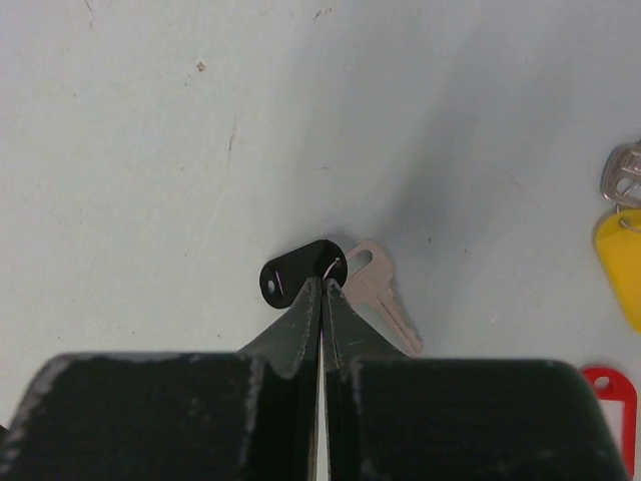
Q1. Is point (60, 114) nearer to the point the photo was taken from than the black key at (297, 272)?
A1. No.

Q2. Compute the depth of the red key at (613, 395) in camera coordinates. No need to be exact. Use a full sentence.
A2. The range from the camera to the red key at (613, 395) is 6 inches.

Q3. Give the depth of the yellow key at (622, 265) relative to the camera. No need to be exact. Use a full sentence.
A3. The photo places the yellow key at (622, 265) at a depth of 5 inches.

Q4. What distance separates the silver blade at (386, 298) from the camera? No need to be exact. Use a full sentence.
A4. The camera is separated from the silver blade at (386, 298) by 6 inches.

